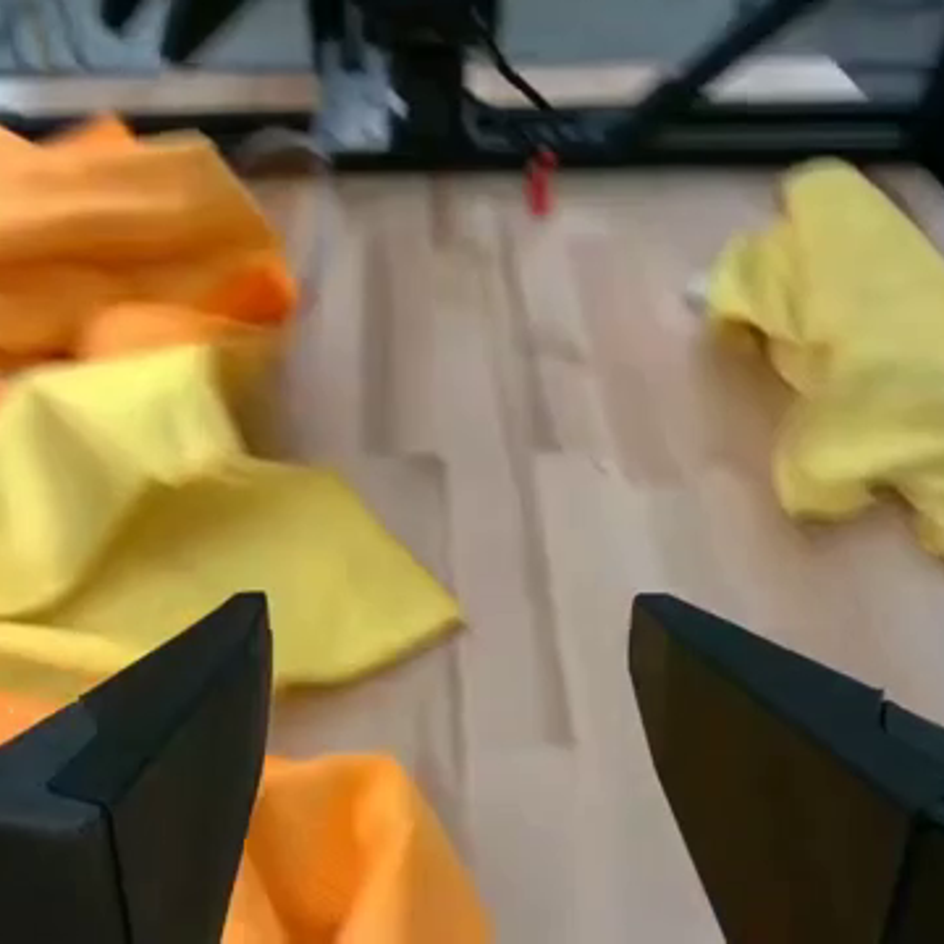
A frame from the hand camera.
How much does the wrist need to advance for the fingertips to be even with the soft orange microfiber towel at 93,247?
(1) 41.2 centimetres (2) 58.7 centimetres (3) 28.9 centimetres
3
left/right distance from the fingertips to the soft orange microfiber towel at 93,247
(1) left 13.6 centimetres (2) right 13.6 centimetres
1
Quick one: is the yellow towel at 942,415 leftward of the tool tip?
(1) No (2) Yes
1
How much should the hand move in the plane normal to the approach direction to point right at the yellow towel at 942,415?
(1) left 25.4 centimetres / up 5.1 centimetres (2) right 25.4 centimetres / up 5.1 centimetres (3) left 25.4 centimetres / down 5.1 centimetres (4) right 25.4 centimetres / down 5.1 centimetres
4
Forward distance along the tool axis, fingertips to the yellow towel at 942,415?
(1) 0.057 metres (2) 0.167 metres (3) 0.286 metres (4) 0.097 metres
3
